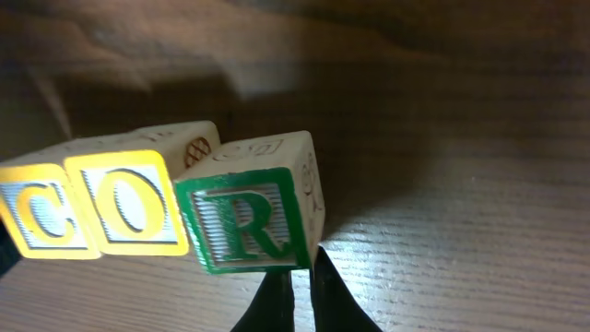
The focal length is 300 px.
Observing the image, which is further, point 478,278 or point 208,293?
point 208,293

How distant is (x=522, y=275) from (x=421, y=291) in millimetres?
31

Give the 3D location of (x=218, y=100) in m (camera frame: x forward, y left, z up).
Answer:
(0.094, 0.023, 0.020)

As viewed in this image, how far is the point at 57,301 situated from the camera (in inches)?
5.73

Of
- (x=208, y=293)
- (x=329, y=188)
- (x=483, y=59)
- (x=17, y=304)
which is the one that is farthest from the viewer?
(x=17, y=304)

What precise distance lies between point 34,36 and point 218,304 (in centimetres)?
11.8

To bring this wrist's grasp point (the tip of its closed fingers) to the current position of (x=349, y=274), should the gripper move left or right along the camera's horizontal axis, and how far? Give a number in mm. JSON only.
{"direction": "right", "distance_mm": 21}

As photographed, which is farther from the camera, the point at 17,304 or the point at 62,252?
the point at 17,304

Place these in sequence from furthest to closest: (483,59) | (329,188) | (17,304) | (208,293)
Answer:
(17,304) → (208,293) → (329,188) → (483,59)

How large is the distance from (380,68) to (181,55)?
5.9 cm

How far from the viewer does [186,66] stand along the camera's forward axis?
92 mm

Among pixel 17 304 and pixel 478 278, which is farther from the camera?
pixel 17 304

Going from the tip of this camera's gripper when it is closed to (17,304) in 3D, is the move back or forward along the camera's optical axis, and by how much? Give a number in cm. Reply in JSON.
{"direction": "forward", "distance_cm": 5.8}

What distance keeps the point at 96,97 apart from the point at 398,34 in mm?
99

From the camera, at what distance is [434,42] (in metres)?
0.08

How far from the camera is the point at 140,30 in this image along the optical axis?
0.299 ft

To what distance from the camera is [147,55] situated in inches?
3.68

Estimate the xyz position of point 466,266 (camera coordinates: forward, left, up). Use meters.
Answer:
(0.097, -0.057, -0.033)

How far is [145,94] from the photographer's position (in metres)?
0.10

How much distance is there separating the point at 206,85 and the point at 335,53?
0.132 feet

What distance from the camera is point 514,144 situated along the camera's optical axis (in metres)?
0.08

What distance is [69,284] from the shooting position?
0.458 feet

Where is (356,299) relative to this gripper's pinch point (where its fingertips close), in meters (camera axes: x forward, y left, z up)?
(0.015, -0.024, -0.015)

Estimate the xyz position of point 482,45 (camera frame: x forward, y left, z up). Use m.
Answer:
(0.075, -0.048, 0.030)

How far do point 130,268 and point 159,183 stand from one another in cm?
7.8

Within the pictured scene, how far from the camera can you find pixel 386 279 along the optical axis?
104 millimetres

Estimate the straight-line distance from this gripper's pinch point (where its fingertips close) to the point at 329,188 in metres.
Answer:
0.03
